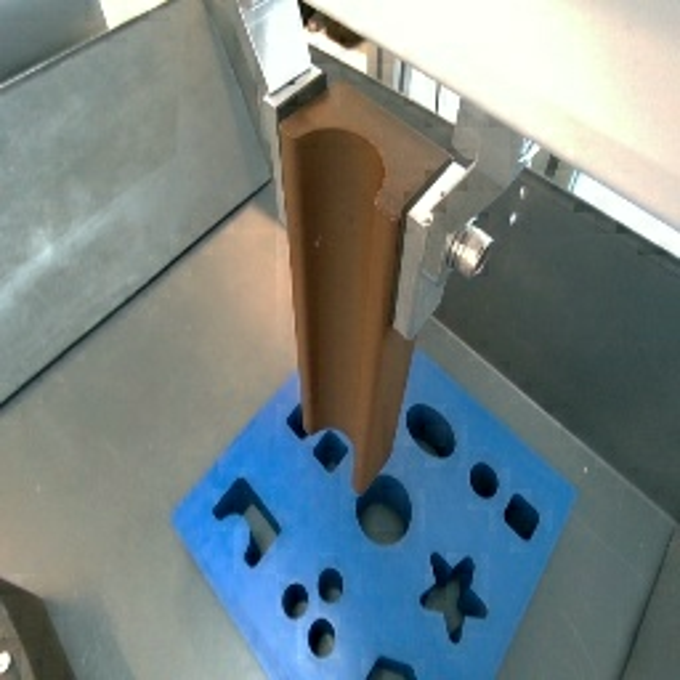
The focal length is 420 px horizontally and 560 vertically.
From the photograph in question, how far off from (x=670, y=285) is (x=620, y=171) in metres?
0.298

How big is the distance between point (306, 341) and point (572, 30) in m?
0.132

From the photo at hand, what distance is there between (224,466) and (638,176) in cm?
32.3

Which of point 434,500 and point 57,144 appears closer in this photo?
point 434,500

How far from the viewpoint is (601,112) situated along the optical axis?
6.8 cm

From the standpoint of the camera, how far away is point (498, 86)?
78mm

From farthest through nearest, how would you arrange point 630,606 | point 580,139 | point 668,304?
point 630,606
point 668,304
point 580,139

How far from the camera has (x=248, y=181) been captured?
1.874ft

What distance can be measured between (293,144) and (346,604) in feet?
0.818

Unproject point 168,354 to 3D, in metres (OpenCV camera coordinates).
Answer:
(-0.182, 0.012, 0.459)

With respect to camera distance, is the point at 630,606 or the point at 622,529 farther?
the point at 622,529

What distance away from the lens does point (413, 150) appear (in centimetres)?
12.0

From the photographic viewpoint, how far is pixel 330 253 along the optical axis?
154mm

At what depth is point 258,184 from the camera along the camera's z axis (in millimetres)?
579

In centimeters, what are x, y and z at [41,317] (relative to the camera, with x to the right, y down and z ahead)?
(-32.0, -1.8, 45.2)

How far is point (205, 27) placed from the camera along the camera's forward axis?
54.7cm

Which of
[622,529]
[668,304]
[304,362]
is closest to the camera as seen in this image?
[304,362]

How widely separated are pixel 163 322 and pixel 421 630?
36.3 cm

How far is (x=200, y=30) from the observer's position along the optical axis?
0.543 metres

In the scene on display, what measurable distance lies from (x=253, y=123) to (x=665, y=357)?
0.510m

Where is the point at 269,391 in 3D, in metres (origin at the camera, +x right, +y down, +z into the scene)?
(-0.065, 0.041, 0.432)

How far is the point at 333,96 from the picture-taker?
0.438 feet

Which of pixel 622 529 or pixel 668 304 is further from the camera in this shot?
pixel 622 529
